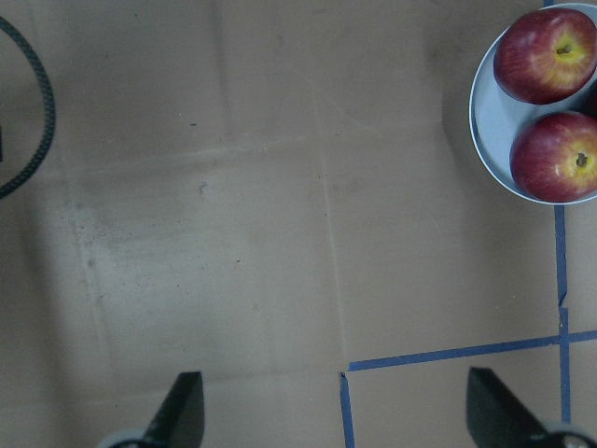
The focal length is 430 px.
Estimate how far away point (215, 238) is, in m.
0.436
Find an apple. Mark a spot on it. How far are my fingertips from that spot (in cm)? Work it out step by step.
Where the fingertips would meet: pixel (333, 383), depth ≈ 16.0 cm
Apple: pixel (554, 149), depth ≈ 36.3 cm
Ahead = object depth - fingertip depth = 36.3 - 16.0 = 20.3 cm
Right of the fingertips ≈ 20.0 cm
Down from the fingertips ≈ -12.0 cm
Distance = √(ahead² + right² + down²) = √(20.3² + 20.0² + (-12.0)²) = 30.9 cm
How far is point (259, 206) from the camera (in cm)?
43.3
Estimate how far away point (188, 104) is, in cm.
41.7
